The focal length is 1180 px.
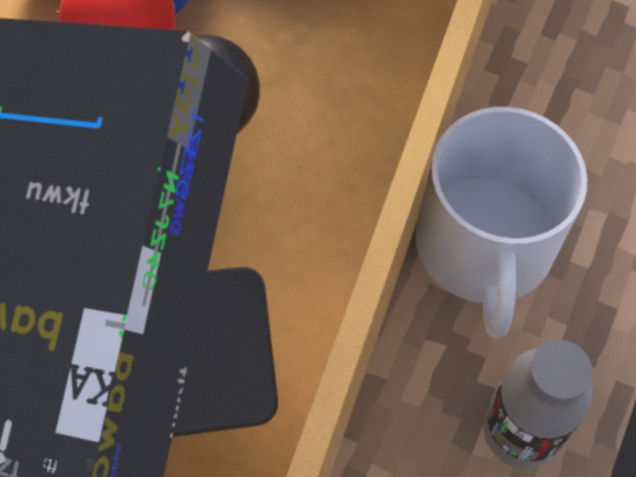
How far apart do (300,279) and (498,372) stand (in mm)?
125

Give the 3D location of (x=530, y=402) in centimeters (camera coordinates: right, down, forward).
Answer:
(10.4, 8.0, 57.8)

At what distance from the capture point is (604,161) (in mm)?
733

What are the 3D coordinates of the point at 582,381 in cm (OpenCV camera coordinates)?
(12.7, 6.9, 56.5)

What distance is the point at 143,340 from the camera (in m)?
0.441

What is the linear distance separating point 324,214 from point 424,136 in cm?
12.6

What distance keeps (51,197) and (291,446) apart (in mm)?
247

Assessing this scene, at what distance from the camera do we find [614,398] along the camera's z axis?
0.664 meters

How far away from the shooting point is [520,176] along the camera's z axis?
0.705m

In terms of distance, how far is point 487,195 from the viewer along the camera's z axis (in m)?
0.714

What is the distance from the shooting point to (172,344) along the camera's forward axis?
46.2 cm

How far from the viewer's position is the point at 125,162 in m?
0.441

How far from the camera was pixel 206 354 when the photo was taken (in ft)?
1.868
